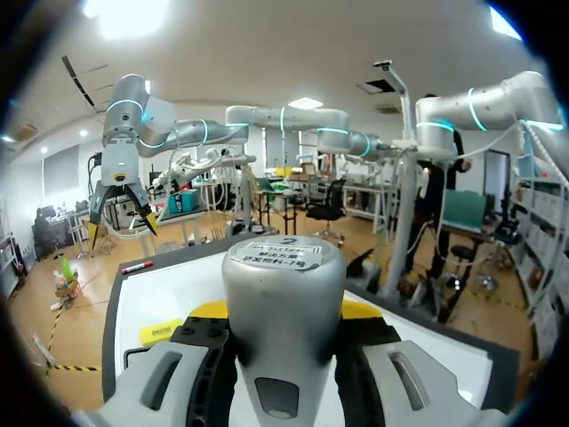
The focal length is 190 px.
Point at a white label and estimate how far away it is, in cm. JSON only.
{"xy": [285, 255], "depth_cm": 7.3}
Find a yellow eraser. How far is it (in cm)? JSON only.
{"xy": [153, 334], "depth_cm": 25.3}
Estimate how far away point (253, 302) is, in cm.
6.2
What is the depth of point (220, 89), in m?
2.693
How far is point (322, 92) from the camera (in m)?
3.089
